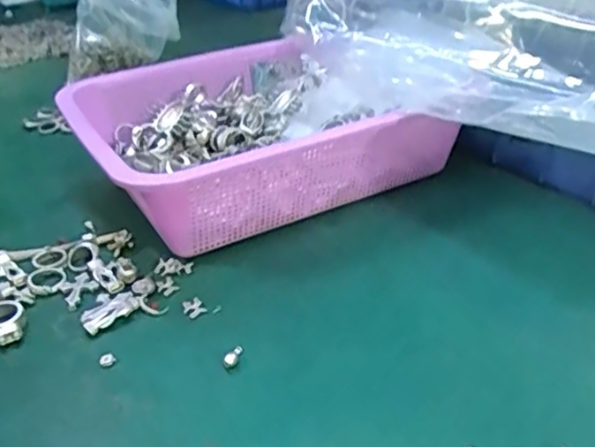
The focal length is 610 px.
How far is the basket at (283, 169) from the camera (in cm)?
50.3
